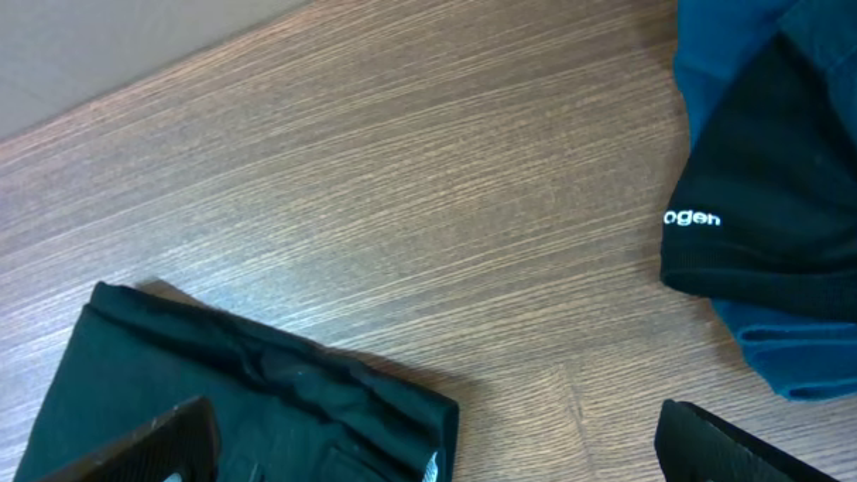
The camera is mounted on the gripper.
Gripper-to-garment at pixel [336, 433] alignment offset, please. 6 centimeters left, 13 centimeters down
Fingertips: closer than 43 centimeters to the black fabric at pixel [798, 252]? yes
What is the depth gap between the gripper fingertips and the garment at pixel [336, 433], along the approach direction only? 12 centimeters
